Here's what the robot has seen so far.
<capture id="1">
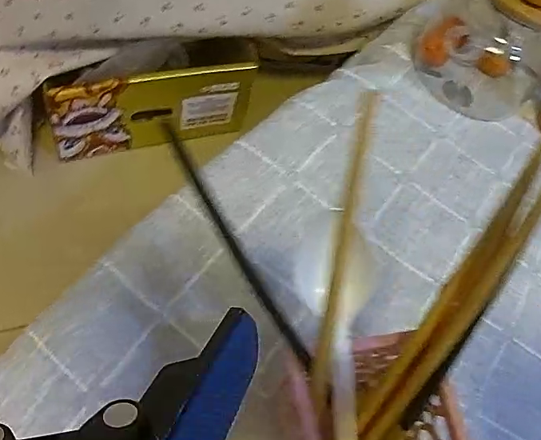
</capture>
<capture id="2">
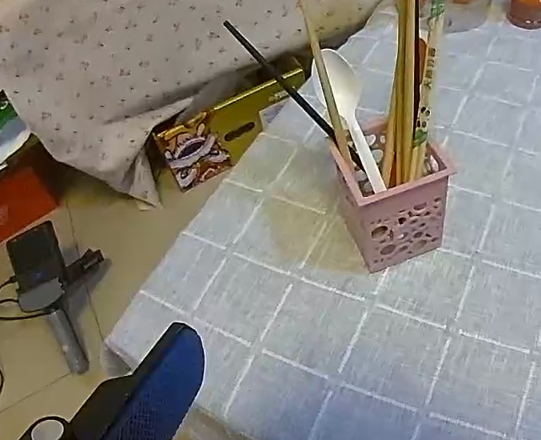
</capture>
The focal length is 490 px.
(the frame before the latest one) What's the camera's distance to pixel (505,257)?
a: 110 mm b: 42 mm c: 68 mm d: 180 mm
d
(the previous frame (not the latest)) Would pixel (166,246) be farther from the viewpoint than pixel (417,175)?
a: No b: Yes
a
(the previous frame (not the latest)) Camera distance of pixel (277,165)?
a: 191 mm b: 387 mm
b
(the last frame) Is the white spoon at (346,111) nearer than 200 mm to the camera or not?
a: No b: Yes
a
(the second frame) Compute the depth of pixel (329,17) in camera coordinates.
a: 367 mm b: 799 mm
b
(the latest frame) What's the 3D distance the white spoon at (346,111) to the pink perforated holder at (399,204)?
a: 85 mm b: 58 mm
a
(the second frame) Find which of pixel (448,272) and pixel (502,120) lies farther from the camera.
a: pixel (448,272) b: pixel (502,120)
b
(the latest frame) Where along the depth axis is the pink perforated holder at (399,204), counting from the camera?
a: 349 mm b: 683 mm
a
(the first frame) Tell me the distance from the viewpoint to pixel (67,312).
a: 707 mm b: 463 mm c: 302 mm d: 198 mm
c
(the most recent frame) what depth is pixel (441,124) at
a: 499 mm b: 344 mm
a
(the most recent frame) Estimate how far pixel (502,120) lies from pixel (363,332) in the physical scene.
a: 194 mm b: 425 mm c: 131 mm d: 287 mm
d
